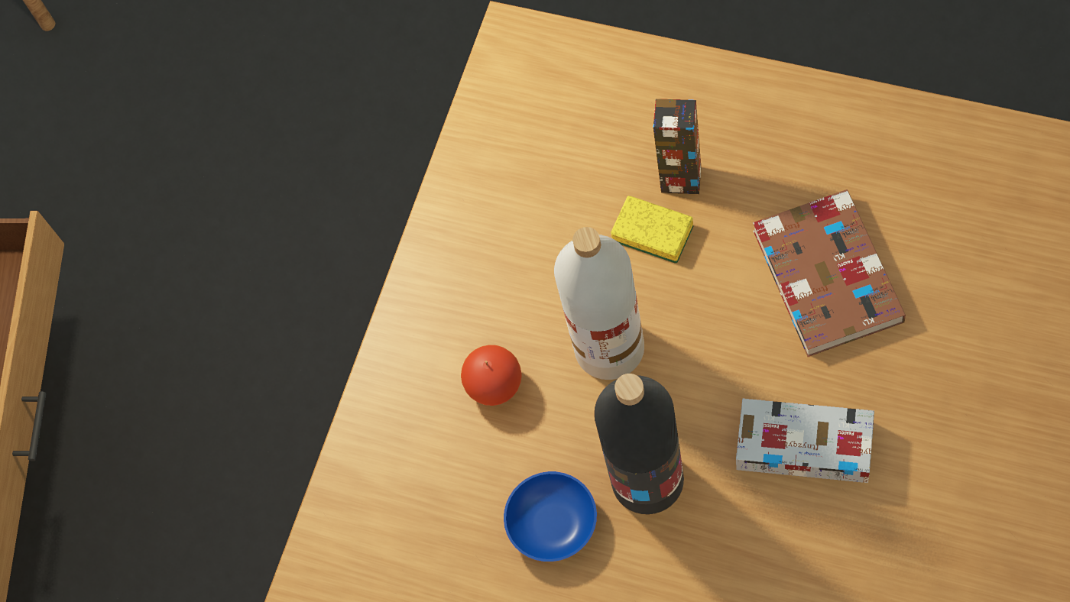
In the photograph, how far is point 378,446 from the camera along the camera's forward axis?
2301 millimetres

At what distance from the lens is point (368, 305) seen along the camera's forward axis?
10.346ft

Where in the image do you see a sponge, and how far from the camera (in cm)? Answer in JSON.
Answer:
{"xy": [652, 229], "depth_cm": 234.9}

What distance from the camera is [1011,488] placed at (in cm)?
218.5

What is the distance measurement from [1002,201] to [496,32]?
710 mm

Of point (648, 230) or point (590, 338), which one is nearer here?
point (590, 338)

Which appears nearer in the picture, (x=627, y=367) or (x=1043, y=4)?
(x=627, y=367)

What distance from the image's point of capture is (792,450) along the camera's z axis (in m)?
2.194

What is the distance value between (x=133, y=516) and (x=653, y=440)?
1320mm

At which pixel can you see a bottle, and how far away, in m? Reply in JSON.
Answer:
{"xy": [640, 443], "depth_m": 2.008}

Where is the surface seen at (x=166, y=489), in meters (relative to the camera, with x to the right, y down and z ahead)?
(-0.609, 0.311, 3.062)

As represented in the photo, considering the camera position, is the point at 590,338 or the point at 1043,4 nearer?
the point at 590,338

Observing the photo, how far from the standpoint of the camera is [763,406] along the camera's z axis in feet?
7.285

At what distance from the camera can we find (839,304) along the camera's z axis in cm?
227.9

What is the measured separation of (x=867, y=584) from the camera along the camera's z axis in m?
2.159

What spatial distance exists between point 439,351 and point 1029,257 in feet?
2.442

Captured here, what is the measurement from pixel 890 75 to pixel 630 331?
3.960 ft

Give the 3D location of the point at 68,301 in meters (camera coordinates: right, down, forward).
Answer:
(-0.811, 0.001, 3.226)

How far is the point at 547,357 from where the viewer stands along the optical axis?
2.323 metres
